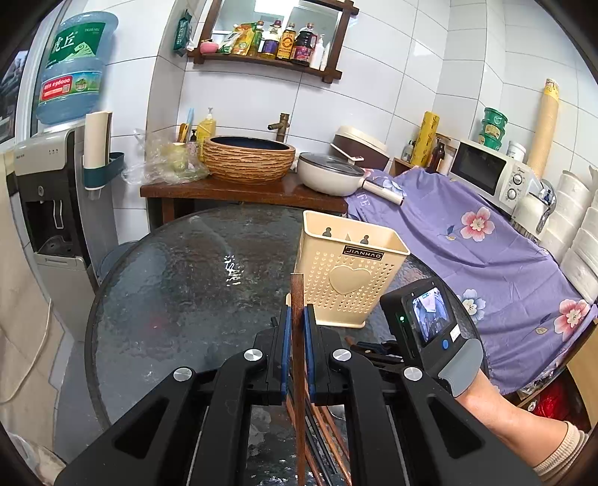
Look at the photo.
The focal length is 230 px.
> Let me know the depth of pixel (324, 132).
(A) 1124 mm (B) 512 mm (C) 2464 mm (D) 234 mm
(A)
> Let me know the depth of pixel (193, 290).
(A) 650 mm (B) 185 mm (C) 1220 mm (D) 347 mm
(D)
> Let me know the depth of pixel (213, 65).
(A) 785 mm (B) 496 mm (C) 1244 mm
(A)
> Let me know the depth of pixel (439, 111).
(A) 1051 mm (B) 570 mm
(A)
